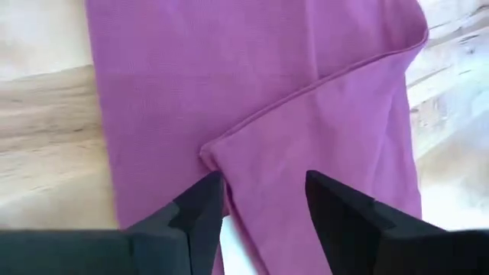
Question: which direction should the robot hand go, and how much, to face the purple cloth napkin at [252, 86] straight on
Give it in centimeters.
Answer: That's 1 centimeter to the left and 4 centimeters up.

Question: What's the z-distance of the purple cloth napkin from the camera? Give it in centimeters.
Answer: Close to 14 centimeters.

